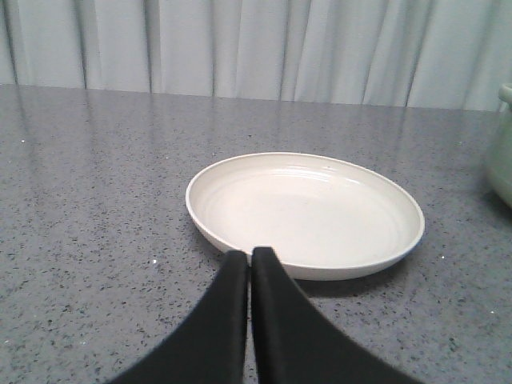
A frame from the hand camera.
Query: Would the white plate remain out ahead of the end effector after it moves 8 centimetres forward? Yes or no?
Result: Yes.
Query: For the white plate, what's the left/right correction for the gripper, in centimetres?
Result: Right 8.0 centimetres.
